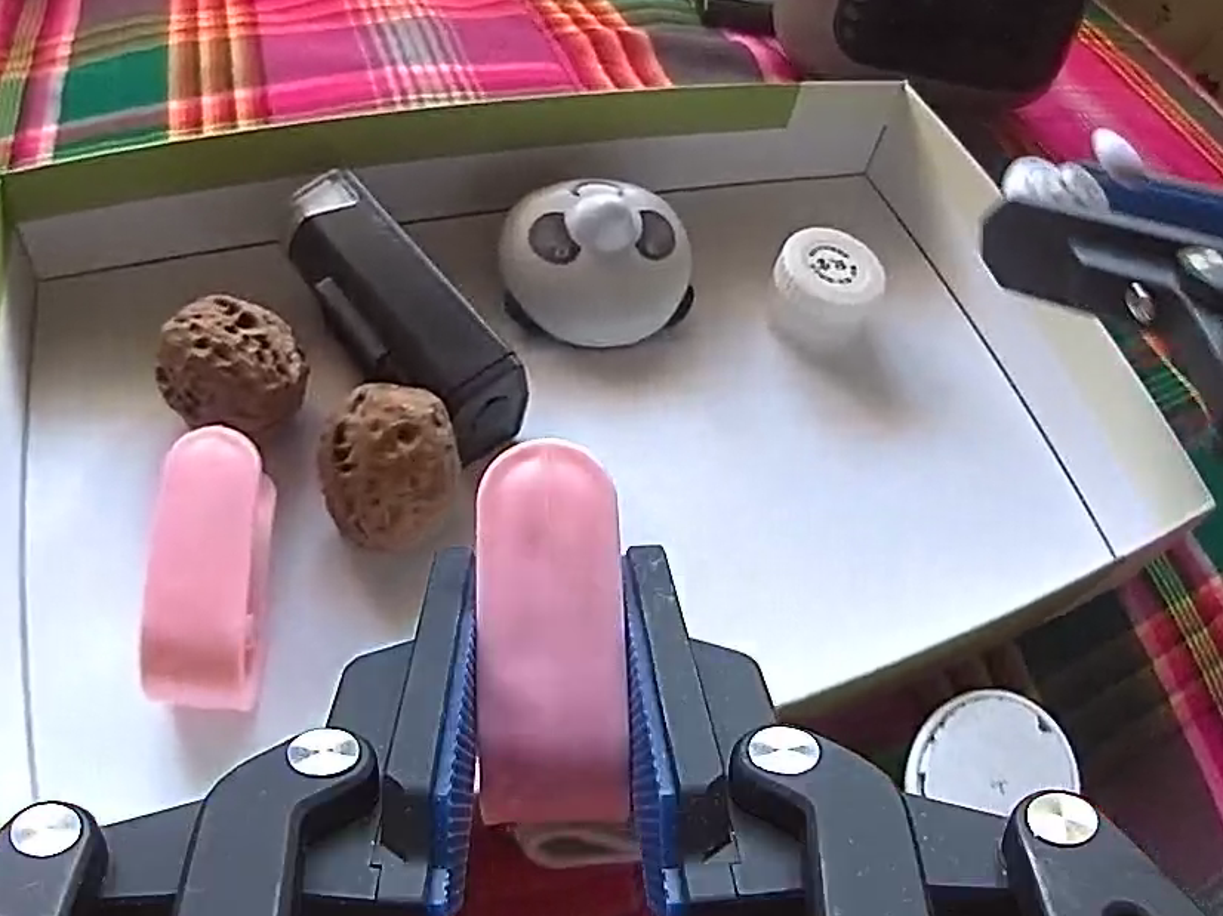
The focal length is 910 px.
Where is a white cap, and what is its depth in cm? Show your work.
Location: (826, 278)
Edge pixels: (772, 271), (875, 312)
Apparent size = sqrt((875 - 772)**2 + (312 - 271)**2) = 111 px
True size ~ 2.6 cm
Distance from the camera = focal length * true size / apparent size = 910 * 2.6 / 111 = 21.3 cm
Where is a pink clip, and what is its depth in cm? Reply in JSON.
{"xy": [548, 611], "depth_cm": 10.3}
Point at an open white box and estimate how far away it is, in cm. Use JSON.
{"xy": [1020, 360], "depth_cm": 21.3}
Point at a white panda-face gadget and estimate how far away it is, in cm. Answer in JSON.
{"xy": [595, 261], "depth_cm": 19.9}
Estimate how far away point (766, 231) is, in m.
0.24
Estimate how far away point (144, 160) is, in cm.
18.5
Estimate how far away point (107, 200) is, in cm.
18.9
